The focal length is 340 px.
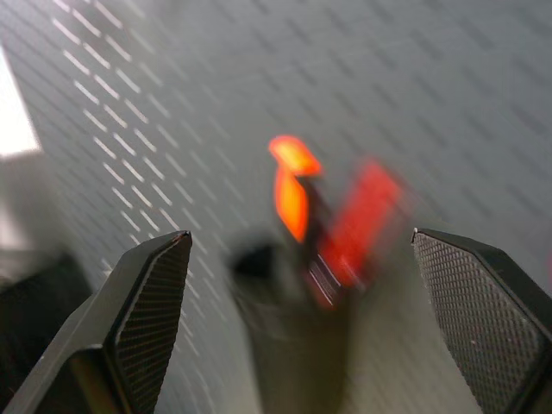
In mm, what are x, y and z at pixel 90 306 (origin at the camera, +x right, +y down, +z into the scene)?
(-36, 19, 65)

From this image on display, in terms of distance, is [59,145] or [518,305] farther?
[59,145]

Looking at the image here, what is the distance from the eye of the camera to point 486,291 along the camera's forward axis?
0.232 ft

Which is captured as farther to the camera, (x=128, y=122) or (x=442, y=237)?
(x=128, y=122)

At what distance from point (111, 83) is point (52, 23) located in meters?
0.073

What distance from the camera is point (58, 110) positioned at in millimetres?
336

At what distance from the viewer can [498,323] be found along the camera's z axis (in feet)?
0.219

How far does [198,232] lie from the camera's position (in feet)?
1.050

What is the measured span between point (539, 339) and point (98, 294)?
0.099m

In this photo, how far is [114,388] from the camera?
0.060 m

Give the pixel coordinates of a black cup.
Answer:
(285, 346)

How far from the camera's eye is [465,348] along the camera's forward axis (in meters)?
0.079

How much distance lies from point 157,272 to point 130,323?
15mm

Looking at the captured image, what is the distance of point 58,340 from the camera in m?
0.061

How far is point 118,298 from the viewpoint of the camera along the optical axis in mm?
66

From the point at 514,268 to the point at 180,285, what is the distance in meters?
0.080

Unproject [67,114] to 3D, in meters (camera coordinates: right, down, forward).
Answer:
(-0.206, -0.093, 0.333)

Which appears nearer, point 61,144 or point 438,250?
point 438,250
